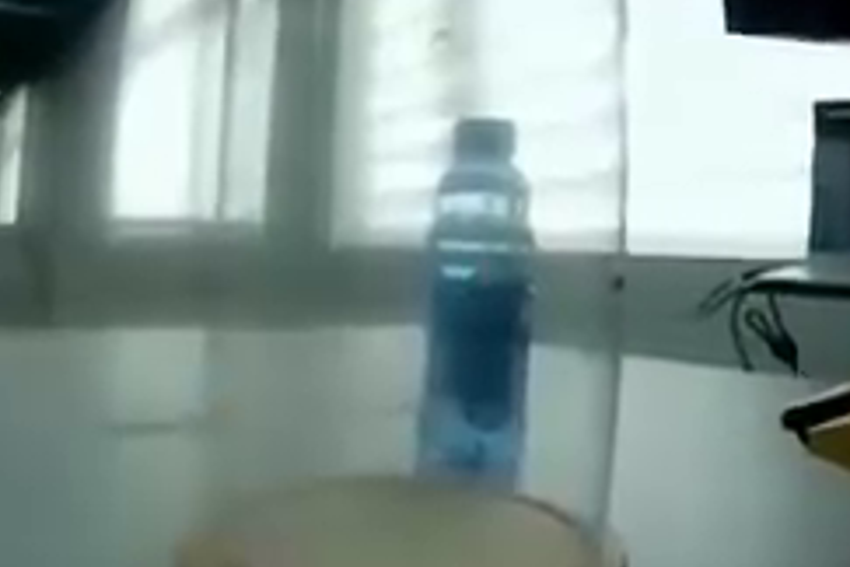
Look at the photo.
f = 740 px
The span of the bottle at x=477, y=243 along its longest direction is 125 mm.
